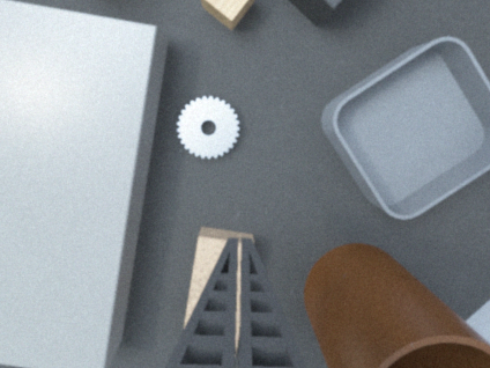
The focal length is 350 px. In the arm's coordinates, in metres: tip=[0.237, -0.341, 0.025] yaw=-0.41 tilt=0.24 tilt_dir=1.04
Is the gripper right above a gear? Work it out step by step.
Gear: at (195, 132)
Spot straight below the gripper: (236, 195)
Offset right in the image ≈ -0.028 m
Offset up in the image ≈ 0.042 m
Image right, in the arm's axes = (cos(yaw), sin(yaw)) = (cos(-0.41), sin(-0.41)) = (0.917, -0.399)
Image up, in the arm's axes = (-sin(yaw), cos(yaw)) = (0.399, 0.917)
Move = offset right * image right + offset up * image up = -0.028 * (0.917, -0.399) + 0.042 * (0.399, 0.917) = (-0.009, 0.050) m
New position = tip + move = (0.237, -0.341) + (-0.009, 0.050) = (0.228, -0.291) m
Distance to move = sqrt((-0.009)^2 + 0.050^2) = 0.051 m
Lined up (within 0.02 m)? 0.051 >= 0.02, so no
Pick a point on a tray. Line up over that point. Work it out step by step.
Tray: at (420, 127)
Spot straight below the gripper: (236, 195)
Offset right in the image ≈ 0.124 m
Offset up in the image ≈ 0.049 m
Image right, in the arm's axes = (cos(yaw), sin(yaw)) = (cos(-0.41), sin(-0.41)) = (0.917, -0.399)
Image up, in the arm's axes = (-sin(yaw), cos(yaw)) = (0.399, 0.917)
Move = offset right * image right + offset up * image up = 0.124 * (0.917, -0.399) + 0.049 * (0.399, 0.917) = (0.133, -0.005) m
New position = tip + move = (0.237, -0.341) + (0.133, -0.005) = (0.370, -0.346) m
Distance to move = sqrt(0.133^2 + (-0.005)^2) = 0.133 m
Lined up before the move (within 0.02 m)? 0.133 >= 0.02, so no
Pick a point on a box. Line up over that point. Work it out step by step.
Box: at (34, 184)
Spot straight below the gripper: (236, 195)
Offset right in the image ≈ -0.116 m
Offset up in the image ≈ 0.012 m
Image right, in the arm's axes = (cos(yaw), sin(yaw)) = (cos(-0.41), sin(-0.41)) = (0.917, -0.399)
Image up, in the arm's axes = (-sin(yaw), cos(yaw)) = (0.399, 0.917)
Move = offset right * image right + offset up * image up = -0.116 * (0.917, -0.399) + 0.012 * (0.399, 0.917) = (-0.102, 0.057) m
New position = tip + move = (0.237, -0.341) + (-0.102, 0.057) = (0.135, -0.284) m
Distance to move = sqrt((-0.102)^2 + 0.057^2) = 0.117 m
Lined up before the move (within 0.02 m)? 0.117 >= 0.02, so no
